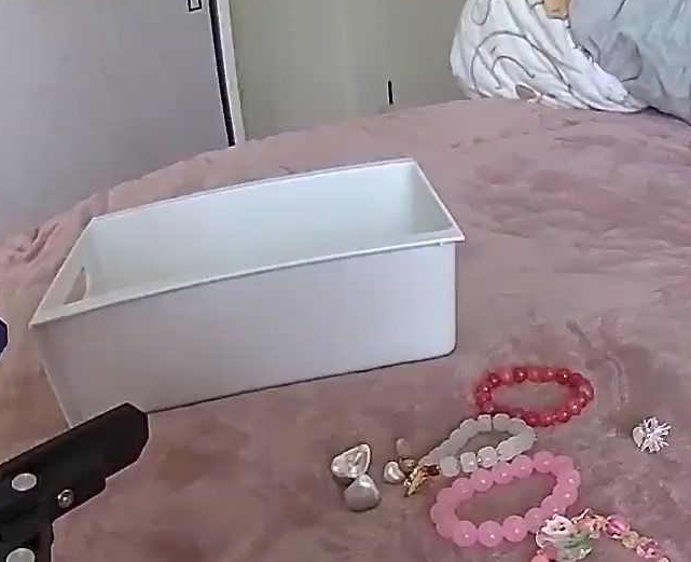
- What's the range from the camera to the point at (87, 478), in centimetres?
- 16.8 centimetres
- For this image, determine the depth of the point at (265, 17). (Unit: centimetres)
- 251.4 centimetres
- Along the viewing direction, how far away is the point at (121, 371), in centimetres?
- 44.0 centimetres
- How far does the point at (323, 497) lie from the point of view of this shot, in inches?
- 13.5 inches
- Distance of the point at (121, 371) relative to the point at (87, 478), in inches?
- 11.2 inches
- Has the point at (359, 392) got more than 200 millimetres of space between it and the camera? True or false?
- True
